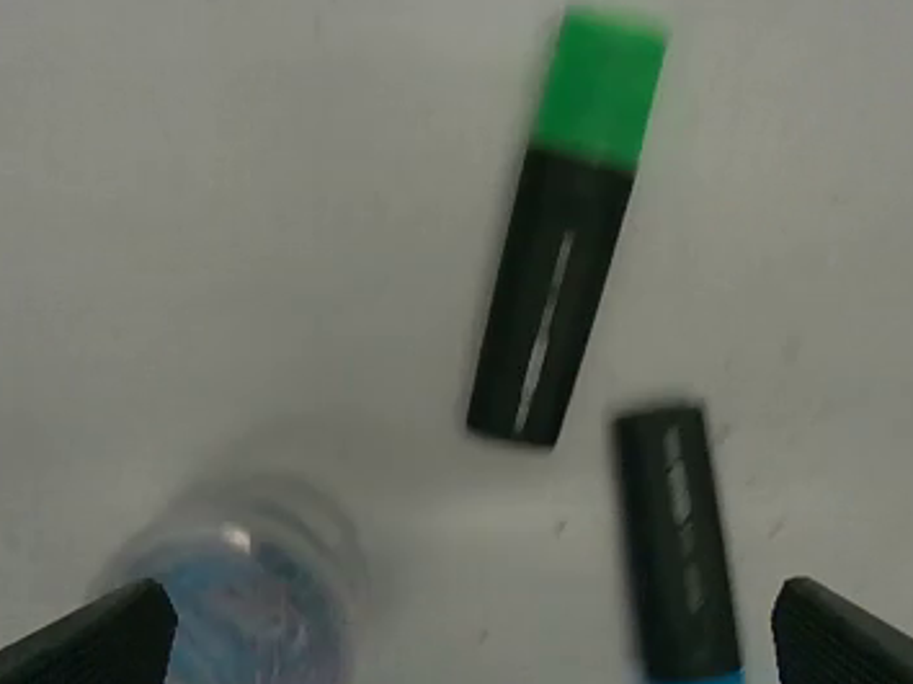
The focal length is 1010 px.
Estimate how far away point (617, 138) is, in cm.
23.8
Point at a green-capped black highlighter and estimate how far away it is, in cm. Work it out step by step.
Position in the image: (563, 223)
Edge pixels: (510, 443), (617, 15)
Span in the image = √((617 − 510)² + (443 − 15)²) = 441 px
Actual span ≈ 10.4 cm
Depth = focal length × actual span ÷ span in the image = 1010 × 10.4 ÷ 441 = 23.8 cm
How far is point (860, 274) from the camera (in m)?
0.27
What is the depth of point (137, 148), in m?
0.24
